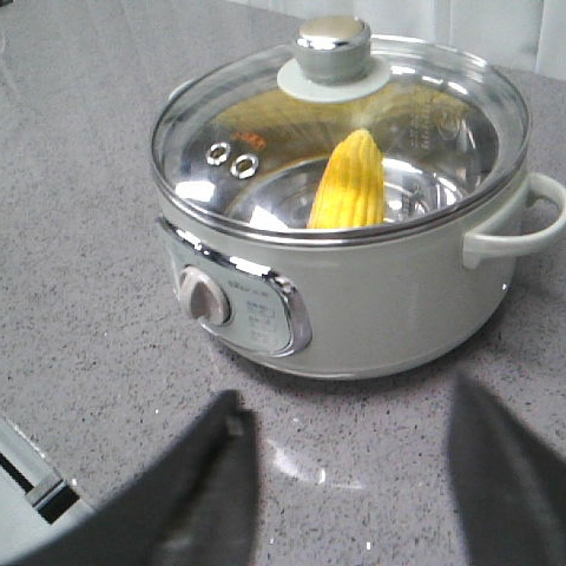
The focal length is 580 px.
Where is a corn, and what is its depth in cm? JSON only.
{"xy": [348, 201], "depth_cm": 38.3}
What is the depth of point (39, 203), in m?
0.570
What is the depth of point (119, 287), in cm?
47.6
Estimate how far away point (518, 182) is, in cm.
32.9
